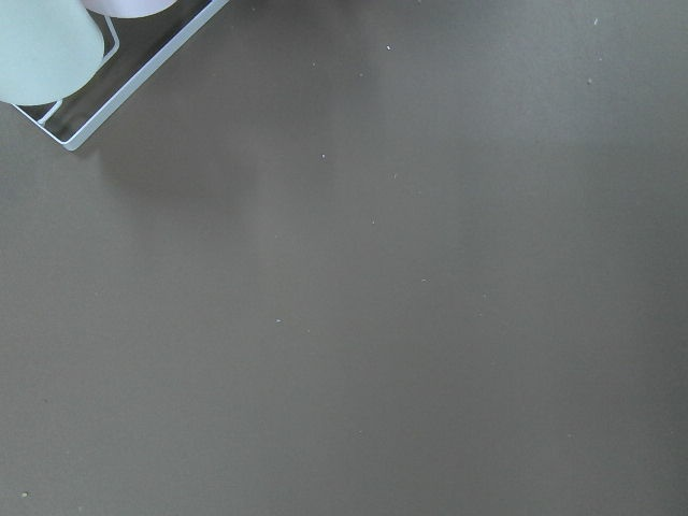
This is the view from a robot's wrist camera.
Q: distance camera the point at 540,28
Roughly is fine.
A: 44 cm.
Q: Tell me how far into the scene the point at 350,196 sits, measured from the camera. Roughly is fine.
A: 40 cm.
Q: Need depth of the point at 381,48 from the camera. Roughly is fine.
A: 42 cm.
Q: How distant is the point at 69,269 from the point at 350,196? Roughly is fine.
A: 22 cm.
